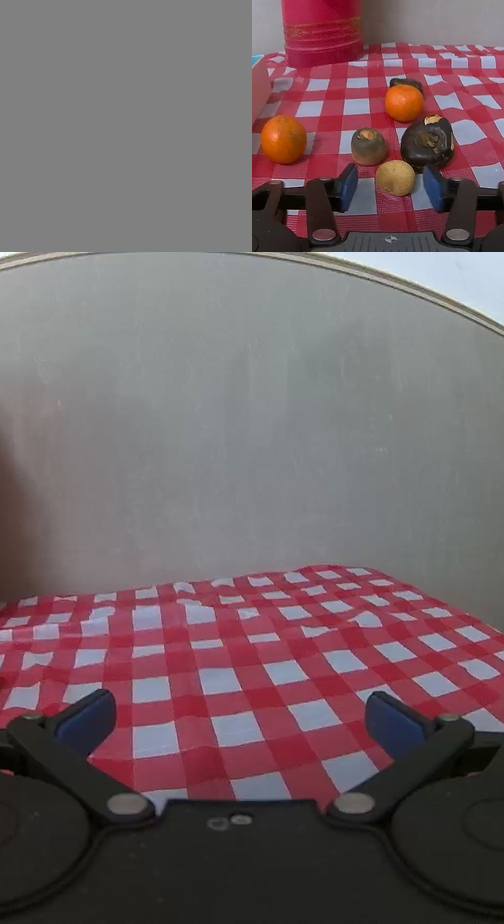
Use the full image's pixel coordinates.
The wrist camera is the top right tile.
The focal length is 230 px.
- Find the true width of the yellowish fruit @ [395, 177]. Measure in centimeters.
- ~2.9 centimeters
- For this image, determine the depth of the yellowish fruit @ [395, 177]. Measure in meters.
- ~0.151 meters
